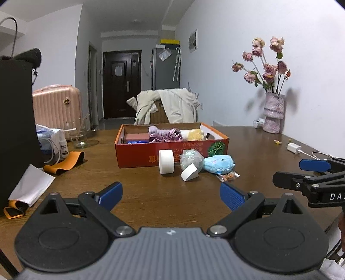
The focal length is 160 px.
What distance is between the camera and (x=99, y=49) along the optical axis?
143.90 inches

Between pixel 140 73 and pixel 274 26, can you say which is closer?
pixel 274 26

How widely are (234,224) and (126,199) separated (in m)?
0.281

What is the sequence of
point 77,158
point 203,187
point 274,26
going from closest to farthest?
1. point 203,187
2. point 77,158
3. point 274,26

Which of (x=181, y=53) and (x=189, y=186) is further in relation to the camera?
(x=181, y=53)

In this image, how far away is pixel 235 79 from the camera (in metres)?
1.304

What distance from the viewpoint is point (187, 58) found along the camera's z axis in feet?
8.386

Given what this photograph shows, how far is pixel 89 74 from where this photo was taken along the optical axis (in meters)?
3.281

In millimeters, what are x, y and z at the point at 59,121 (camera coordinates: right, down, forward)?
(-472, -93, 553)

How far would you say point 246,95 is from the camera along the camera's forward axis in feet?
3.867

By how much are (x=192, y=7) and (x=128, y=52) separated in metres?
2.761

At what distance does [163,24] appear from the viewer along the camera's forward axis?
311.2cm

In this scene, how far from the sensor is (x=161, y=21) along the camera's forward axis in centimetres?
313.0

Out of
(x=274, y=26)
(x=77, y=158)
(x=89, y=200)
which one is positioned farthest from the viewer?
(x=274, y=26)

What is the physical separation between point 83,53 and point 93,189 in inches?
129.64

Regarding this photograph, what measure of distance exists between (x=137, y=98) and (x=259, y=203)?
4.426ft

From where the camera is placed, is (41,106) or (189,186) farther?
(41,106)

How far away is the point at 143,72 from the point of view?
446.6 cm

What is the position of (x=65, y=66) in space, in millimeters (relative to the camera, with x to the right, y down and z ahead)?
(-1878, -1366, 2119)

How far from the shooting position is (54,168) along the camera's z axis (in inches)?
14.10

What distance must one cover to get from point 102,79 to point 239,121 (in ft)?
14.293

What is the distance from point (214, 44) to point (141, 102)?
113.3 centimetres

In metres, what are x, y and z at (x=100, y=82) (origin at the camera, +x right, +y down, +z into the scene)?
(-2.111, -1.829, 4.183)
